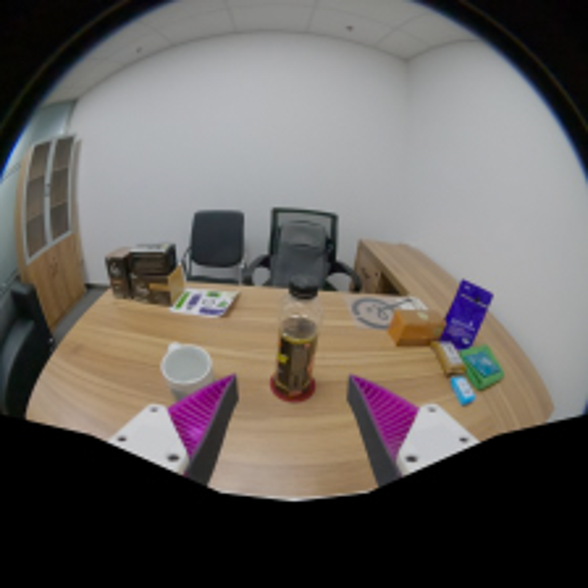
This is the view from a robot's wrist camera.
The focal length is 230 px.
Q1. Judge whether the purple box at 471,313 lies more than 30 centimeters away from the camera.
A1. yes

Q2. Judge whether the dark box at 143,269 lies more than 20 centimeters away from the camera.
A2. yes

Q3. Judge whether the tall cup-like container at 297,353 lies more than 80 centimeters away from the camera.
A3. no

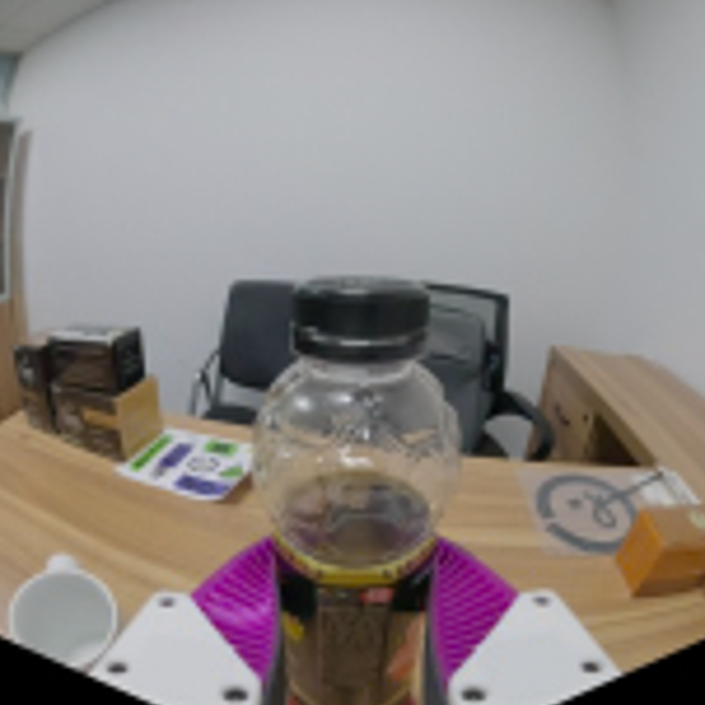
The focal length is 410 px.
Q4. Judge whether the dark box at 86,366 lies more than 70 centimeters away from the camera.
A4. no

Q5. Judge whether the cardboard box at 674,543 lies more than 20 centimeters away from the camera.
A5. yes

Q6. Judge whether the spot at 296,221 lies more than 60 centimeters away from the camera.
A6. yes

